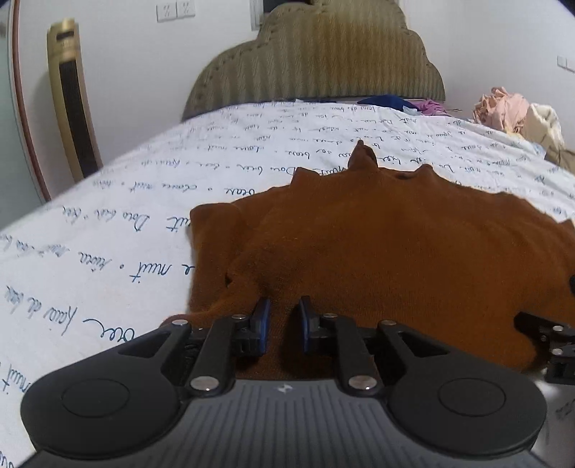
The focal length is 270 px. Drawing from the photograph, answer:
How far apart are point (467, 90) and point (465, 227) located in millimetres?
2338

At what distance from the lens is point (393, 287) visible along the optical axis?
15.7cm

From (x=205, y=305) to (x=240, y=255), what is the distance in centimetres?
4.2

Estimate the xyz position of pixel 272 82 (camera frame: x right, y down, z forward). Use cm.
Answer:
(-5.5, -74.6, 112.9)

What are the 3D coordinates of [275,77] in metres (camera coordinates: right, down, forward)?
(-0.040, -0.773, 1.123)

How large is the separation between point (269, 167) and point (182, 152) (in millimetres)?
150

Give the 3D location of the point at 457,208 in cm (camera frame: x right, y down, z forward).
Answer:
(19.1, -3.3, 24.9)

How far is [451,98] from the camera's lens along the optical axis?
1.79m

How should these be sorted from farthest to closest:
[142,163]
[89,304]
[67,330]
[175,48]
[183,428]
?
1. [175,48]
2. [142,163]
3. [89,304]
4. [67,330]
5. [183,428]

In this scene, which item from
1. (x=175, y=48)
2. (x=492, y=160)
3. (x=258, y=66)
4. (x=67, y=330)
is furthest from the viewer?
(x=258, y=66)

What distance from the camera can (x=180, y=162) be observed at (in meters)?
0.35

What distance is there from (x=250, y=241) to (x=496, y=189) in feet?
1.24

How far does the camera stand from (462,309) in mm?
139

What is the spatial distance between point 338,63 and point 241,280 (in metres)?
1.50

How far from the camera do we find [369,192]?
0.26m

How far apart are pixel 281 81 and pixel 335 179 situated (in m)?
1.12

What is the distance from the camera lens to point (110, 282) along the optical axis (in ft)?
0.59

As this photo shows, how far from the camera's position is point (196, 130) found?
538 mm

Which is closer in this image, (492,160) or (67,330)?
(67,330)

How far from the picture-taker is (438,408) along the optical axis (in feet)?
0.15

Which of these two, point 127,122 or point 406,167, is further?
point 127,122

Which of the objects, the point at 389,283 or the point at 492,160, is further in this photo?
the point at 492,160

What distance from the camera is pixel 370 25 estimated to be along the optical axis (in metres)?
1.17
